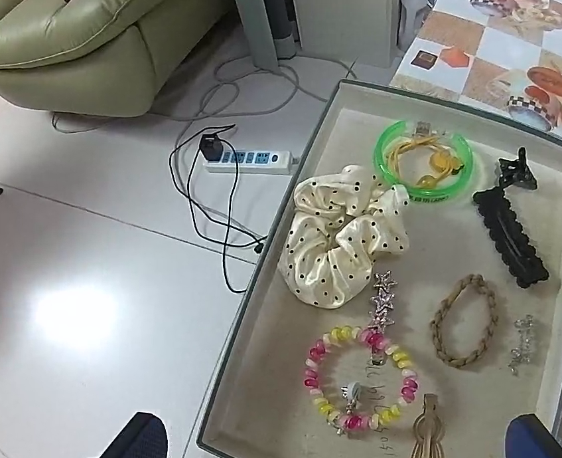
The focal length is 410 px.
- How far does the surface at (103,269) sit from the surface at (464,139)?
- 97 cm
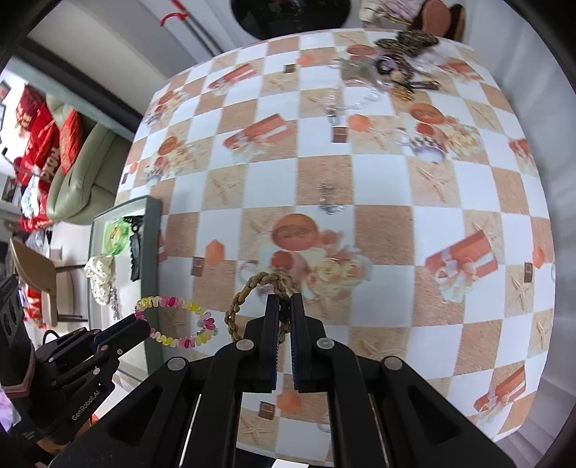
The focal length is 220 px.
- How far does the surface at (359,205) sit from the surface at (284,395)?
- 24 cm
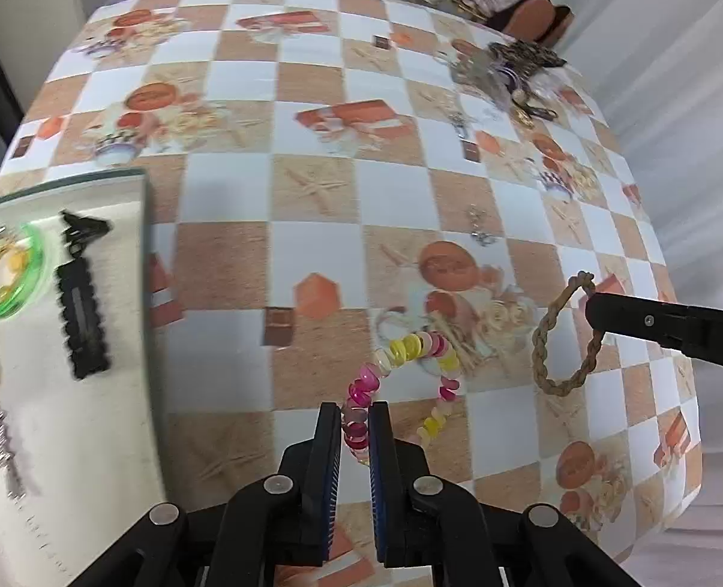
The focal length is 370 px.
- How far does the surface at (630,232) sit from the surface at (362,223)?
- 38 cm
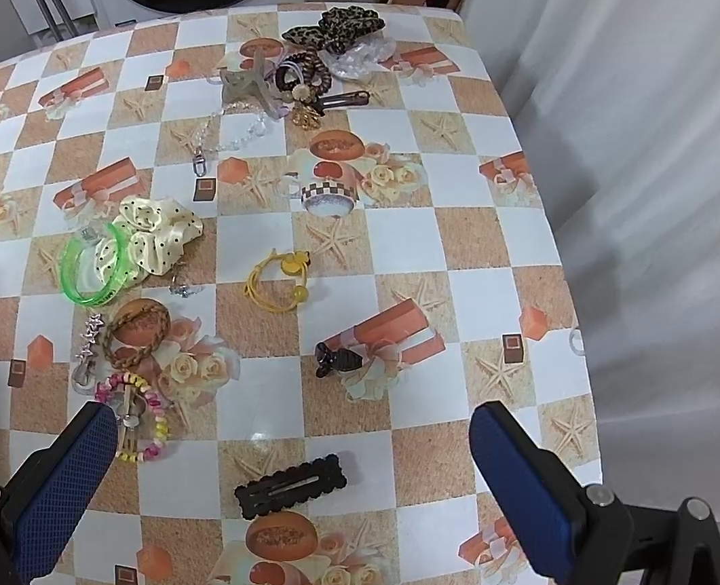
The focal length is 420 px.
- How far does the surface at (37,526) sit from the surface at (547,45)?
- 76 cm
